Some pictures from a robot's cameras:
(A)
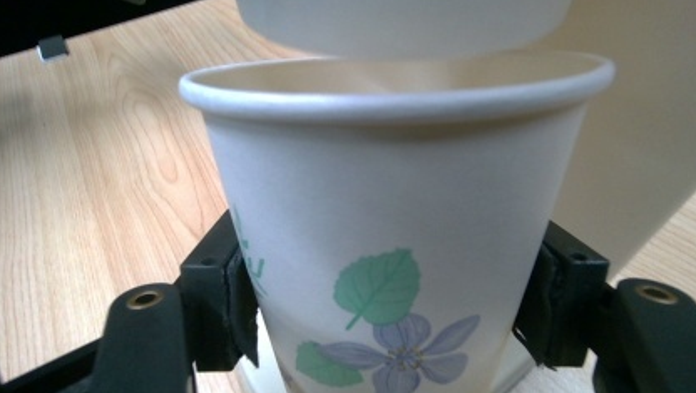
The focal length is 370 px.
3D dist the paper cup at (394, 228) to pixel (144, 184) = 0.20 m
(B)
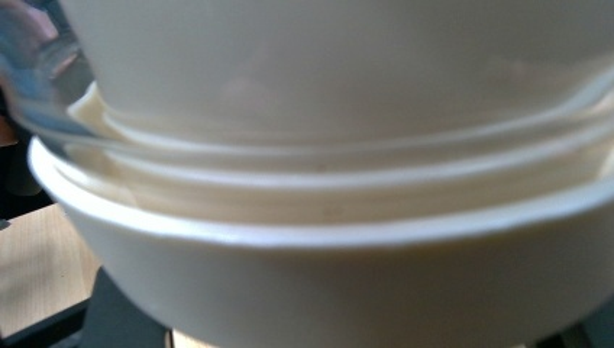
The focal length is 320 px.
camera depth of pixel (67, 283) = 0.26 m
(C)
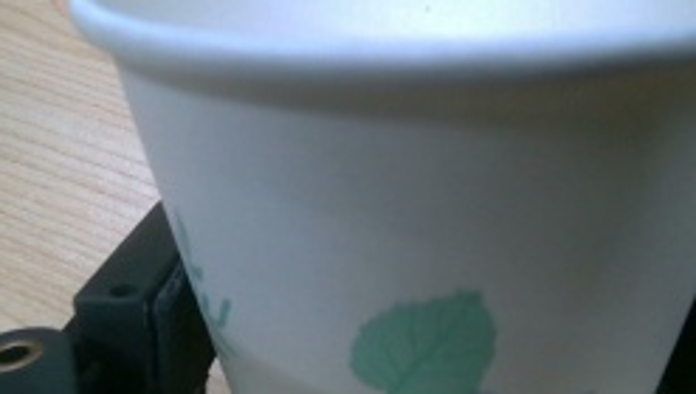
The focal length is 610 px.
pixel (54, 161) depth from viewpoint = 0.16 m
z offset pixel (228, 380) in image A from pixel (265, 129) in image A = 0.07 m
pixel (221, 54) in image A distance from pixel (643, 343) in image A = 0.33 m
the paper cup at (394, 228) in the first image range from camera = 0.05 m
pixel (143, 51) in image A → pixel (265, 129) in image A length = 0.35 m
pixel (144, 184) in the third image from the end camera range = 0.20 m
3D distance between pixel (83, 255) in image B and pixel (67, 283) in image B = 0.03 m
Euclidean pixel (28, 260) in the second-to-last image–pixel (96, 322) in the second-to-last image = 0.33 m
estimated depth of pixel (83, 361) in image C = 0.07 m
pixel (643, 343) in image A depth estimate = 0.05 m
